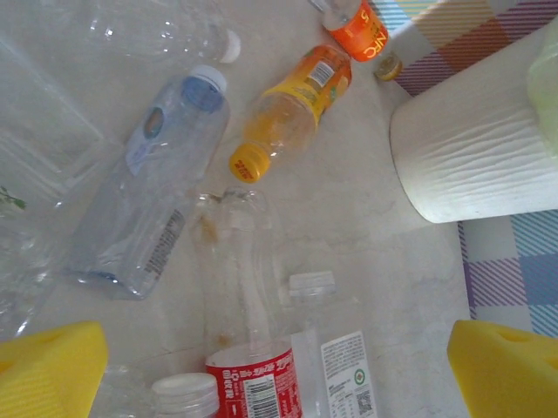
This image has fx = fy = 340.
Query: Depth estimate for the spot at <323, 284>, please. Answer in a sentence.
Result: In this image, the depth of the spot at <323, 284> is roughly 35.8 centimeters.
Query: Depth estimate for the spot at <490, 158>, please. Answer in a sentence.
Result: In this image, the depth of the spot at <490, 158> is roughly 42.8 centimeters.
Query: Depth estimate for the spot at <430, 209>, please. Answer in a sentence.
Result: In this image, the depth of the spot at <430, 209> is roughly 52.6 centimeters.
